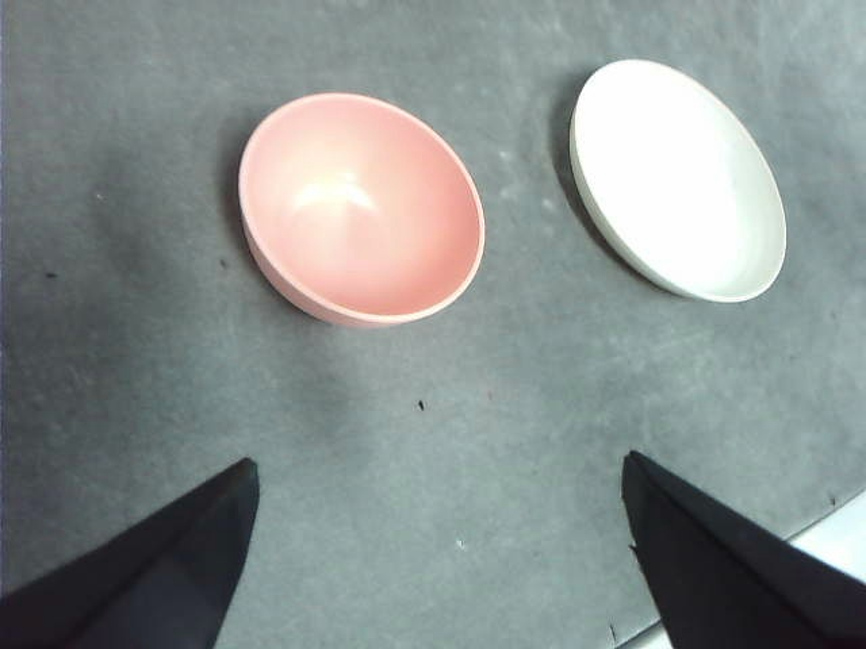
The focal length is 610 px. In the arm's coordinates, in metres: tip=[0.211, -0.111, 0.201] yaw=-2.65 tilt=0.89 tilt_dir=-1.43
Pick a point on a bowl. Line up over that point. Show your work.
Bowl: at (363, 206)
Spot straight below the gripper: (286, 561)
Error right in the image ≈ 0.020 m
Error up in the image ≈ 0.186 m
Image right, in the arm's axes = (cos(yaw), sin(yaw)) = (cos(-2.65), sin(-2.65)) = (-0.882, -0.472)
Image up, in the arm's axes = (-sin(yaw), cos(yaw)) = (0.472, -0.882)
Move = error right * image right + error up * image up = 0.020 * (-0.882, -0.472) + 0.186 * (0.472, -0.882) = (0.070, -0.173) m
Goal = tip + move = (0.211, -0.111) + (0.070, -0.173) = (0.281, -0.284) m
Length of the move = sqrt(0.070^2 + (-0.173)^2) = 0.187 m
Lined up before the move (within 0.02 m)? 0.187 >= 0.02, so no
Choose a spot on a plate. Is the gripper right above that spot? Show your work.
Plate: at (678, 176)
Spot straight below the gripper: (286, 561)
Error right in the image ≈ 0.278 m
Error up in the image ≈ 0.296 m
Image right, in the arm's axes = (cos(yaw), sin(yaw)) = (cos(-2.65), sin(-2.65)) = (-0.882, -0.472)
Image up, in the arm's axes = (-sin(yaw), cos(yaw)) = (0.472, -0.882)
Move = error right * image right + error up * image up = 0.278 * (-0.882, -0.472) + 0.296 * (0.472, -0.882) = (-0.105, -0.392) m
Goal = tip + move = (0.211, -0.111) + (-0.105, -0.392) = (0.106, -0.503) m
Length of the move = sqrt((-0.105)^2 + (-0.392)^2) = 0.406 m
Lined up (within 0.02 m)? 0.406 >= 0.02, so no
